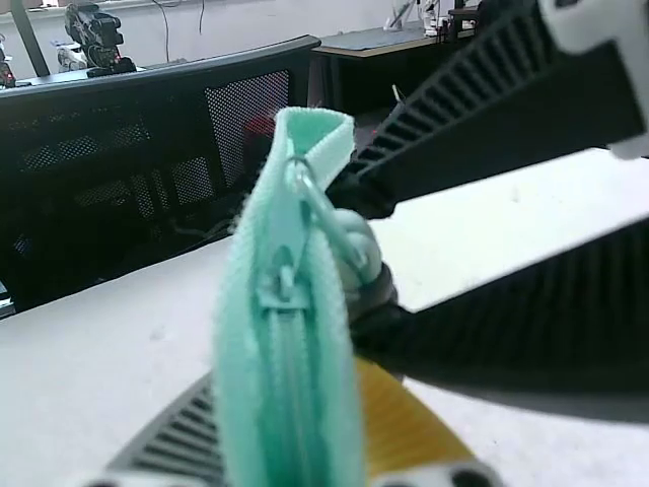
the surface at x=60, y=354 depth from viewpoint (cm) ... 39
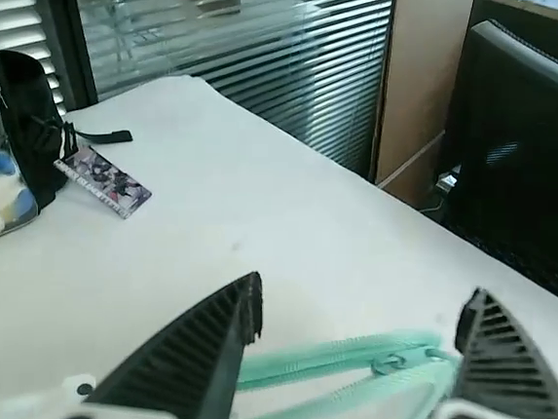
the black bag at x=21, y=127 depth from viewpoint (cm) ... 47
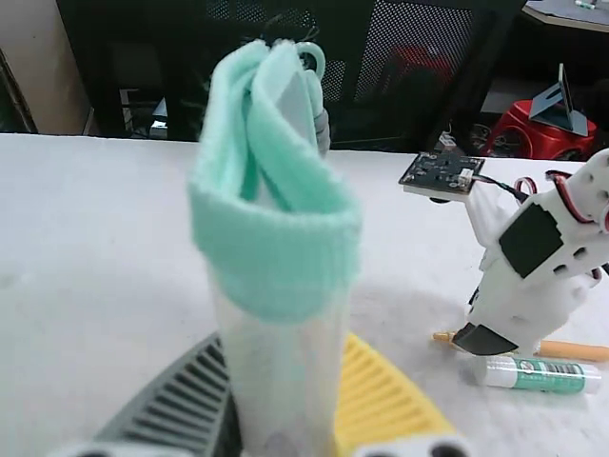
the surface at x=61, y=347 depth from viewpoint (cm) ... 28
